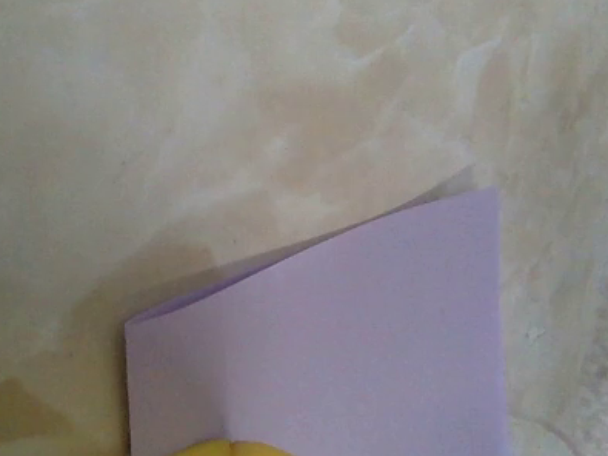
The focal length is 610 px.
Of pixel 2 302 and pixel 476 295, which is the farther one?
pixel 476 295

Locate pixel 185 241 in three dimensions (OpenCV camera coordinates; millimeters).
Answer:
(-16, 2, 79)

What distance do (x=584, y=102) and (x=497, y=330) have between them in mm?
76

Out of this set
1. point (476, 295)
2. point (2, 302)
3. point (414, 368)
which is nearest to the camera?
point (2, 302)

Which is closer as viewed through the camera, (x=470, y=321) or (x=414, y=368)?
(x=414, y=368)

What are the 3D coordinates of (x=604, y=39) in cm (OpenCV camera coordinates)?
(9.0, -5.7, 19.7)

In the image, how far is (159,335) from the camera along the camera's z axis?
0.08 metres

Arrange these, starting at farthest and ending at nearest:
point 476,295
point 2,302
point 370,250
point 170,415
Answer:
1. point 476,295
2. point 370,250
3. point 170,415
4. point 2,302

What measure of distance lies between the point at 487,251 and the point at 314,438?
0.07 m

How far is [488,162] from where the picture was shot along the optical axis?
148 millimetres

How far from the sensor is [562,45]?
171mm

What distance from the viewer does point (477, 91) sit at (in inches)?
5.37

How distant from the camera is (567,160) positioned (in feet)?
0.63

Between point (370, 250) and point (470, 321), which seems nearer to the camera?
point (370, 250)

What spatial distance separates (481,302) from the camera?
15.7cm

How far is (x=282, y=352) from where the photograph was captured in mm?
96

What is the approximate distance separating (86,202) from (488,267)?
115 mm

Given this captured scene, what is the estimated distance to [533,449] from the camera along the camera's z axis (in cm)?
23.0

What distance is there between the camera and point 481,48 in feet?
0.44

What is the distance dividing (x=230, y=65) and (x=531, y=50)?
102 millimetres

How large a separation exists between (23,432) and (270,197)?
46mm

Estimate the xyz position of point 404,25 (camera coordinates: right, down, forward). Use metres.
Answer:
(0.017, -0.035, 0.109)

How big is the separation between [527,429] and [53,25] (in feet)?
0.69
